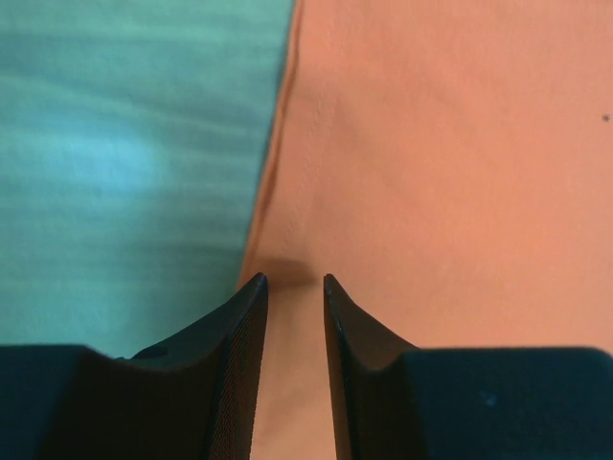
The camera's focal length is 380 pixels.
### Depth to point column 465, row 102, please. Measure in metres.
Depth: 0.160 metres.

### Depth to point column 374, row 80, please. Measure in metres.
Depth: 0.147 metres.

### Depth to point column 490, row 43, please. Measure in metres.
Depth: 0.160 metres.

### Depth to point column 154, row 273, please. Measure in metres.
Depth: 0.142 metres.

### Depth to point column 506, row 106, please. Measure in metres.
Depth: 0.167 metres.

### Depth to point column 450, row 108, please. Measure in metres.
Depth: 0.159 metres.

